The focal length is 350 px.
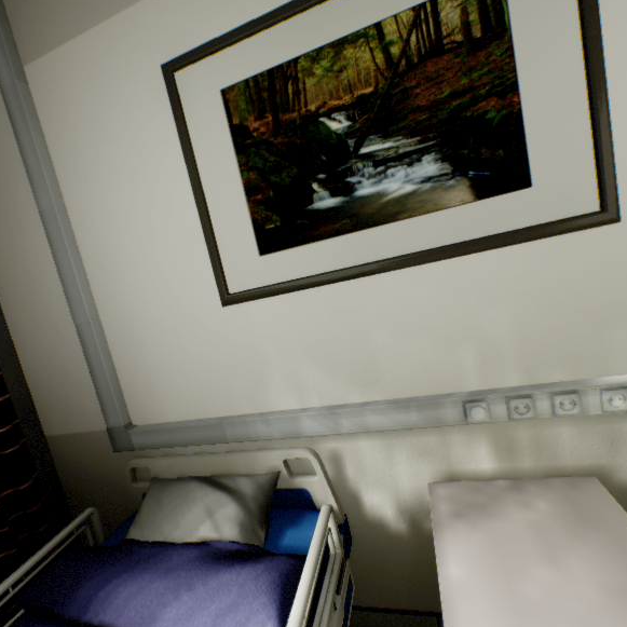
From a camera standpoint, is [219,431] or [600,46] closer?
[600,46]

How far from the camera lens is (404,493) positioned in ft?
4.32

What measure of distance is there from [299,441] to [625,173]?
1366 mm

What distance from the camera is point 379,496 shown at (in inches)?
52.9

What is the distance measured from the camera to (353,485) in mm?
1365

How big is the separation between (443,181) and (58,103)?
1.55 m

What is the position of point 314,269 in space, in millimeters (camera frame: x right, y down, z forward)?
(3, -158, 1252)

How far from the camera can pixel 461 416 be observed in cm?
117

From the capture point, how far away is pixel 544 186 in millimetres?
1040

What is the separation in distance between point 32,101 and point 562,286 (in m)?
2.12

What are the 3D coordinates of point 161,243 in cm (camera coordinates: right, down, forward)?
(-62, -28, 140)

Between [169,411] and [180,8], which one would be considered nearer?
[180,8]

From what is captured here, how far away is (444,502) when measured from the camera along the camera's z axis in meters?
1.12

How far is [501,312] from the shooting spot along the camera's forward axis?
113cm

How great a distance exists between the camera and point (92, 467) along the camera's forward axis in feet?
5.63

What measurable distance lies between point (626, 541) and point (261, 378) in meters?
1.16

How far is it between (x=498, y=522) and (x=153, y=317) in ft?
4.71

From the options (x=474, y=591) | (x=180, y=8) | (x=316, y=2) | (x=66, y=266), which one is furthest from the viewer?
(x=66, y=266)

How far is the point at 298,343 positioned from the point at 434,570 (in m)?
1.04

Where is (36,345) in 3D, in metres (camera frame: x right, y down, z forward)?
(-1.37, 0.16, 1.67)

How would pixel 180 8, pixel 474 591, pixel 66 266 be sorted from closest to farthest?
pixel 474 591 < pixel 180 8 < pixel 66 266

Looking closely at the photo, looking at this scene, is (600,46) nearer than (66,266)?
Yes

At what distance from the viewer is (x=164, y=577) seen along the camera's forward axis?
1.00 metres
